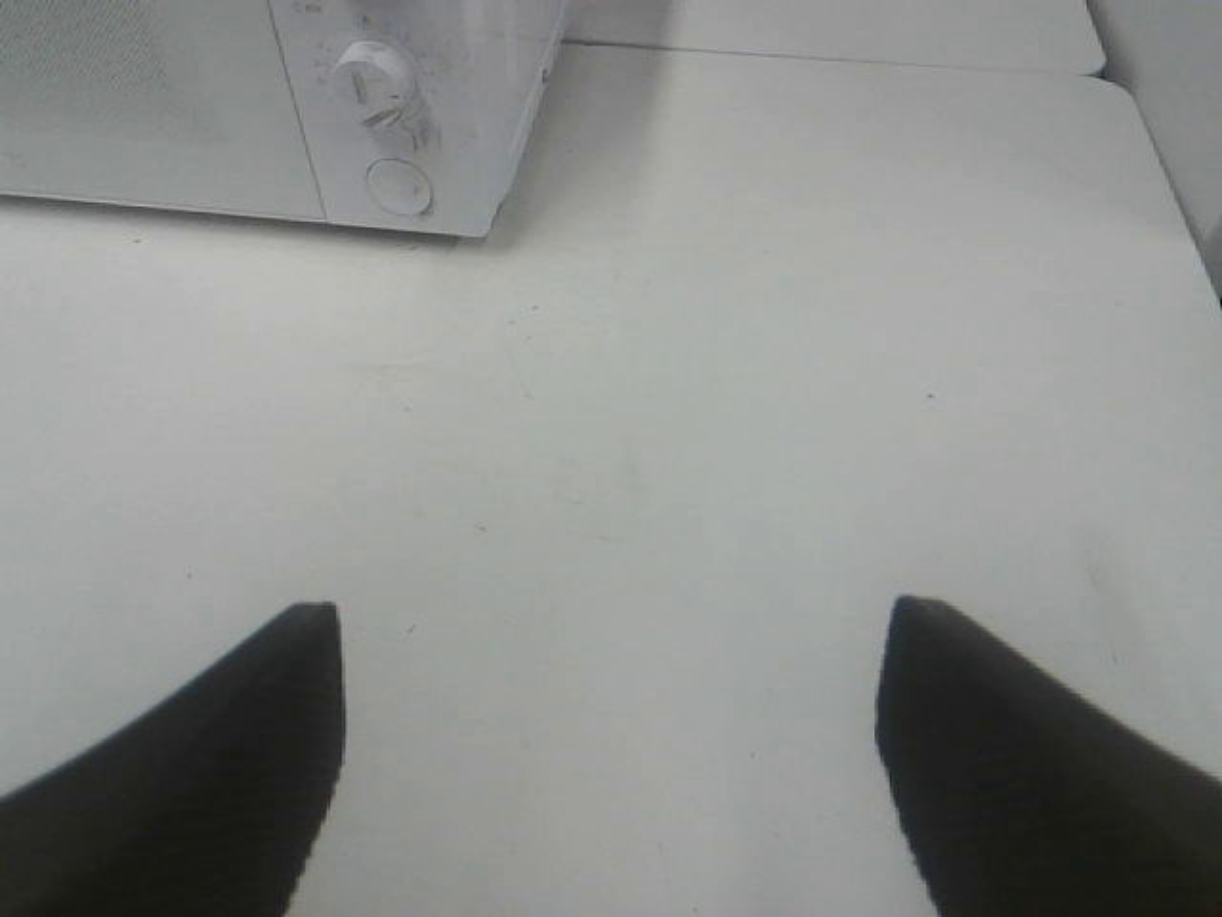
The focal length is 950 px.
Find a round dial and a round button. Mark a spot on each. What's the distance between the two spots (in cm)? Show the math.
Round dial: at (375, 75), depth ≈ 44.0 cm
Round button: at (401, 190), depth ≈ 50.7 cm
Gap across the image ≈ 3.6 cm
Depth gap = 50.7 - 44.0 = 6.7 cm
Total distance = √(gap across the image² + depth gap²) = √(3.6² + 6.7²) = 7.6 cm
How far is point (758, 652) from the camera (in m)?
0.38
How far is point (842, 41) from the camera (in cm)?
70.1
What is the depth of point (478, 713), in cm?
36.8
